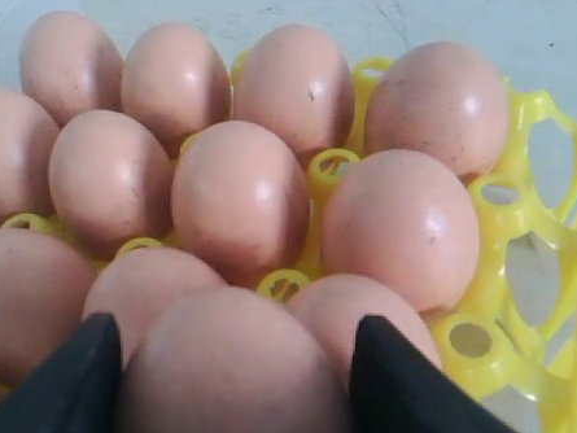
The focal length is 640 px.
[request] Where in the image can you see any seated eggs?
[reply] (241, 197)
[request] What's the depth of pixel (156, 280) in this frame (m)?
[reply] About 0.152 metres.
